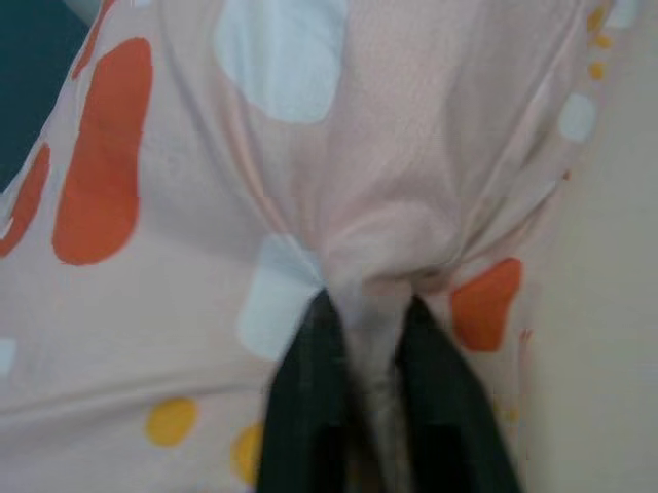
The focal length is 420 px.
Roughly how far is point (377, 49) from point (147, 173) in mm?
67

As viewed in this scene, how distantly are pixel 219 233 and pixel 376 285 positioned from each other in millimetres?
46

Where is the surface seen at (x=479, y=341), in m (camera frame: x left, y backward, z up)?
(-0.037, -0.104, -0.024)

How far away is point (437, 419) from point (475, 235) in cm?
5.3

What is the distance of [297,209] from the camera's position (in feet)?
0.33

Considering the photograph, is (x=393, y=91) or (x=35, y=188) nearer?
(x=393, y=91)

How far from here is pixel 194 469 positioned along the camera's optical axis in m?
0.09

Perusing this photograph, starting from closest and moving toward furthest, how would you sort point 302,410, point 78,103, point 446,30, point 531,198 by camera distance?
point 302,410, point 446,30, point 531,198, point 78,103

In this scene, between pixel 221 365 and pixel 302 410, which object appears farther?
pixel 221 365

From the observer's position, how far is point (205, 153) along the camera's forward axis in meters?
0.11

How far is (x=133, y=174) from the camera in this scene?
11.5cm

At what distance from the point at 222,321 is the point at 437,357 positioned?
0.180 feet

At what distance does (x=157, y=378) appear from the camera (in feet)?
0.33

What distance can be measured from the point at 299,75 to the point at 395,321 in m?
0.06

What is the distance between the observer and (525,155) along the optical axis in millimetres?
110

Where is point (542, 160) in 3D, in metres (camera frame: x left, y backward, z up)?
(-0.059, -0.115, 0.023)

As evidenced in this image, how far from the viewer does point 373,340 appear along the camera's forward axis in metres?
0.08

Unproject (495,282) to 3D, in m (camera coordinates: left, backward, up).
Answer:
(-0.043, -0.109, -0.010)

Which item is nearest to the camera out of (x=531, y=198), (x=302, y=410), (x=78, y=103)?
(x=302, y=410)

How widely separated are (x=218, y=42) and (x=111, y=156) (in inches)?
1.75

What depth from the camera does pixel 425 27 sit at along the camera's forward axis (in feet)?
0.29

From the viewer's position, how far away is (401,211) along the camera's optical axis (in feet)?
0.28
